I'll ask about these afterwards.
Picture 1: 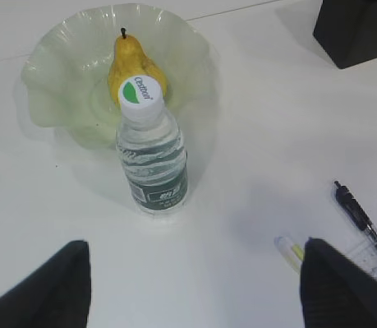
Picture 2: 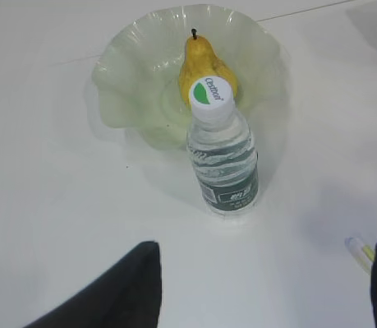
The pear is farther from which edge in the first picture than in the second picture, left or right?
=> right
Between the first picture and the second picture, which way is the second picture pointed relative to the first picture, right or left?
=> left
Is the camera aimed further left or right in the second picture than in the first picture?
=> left
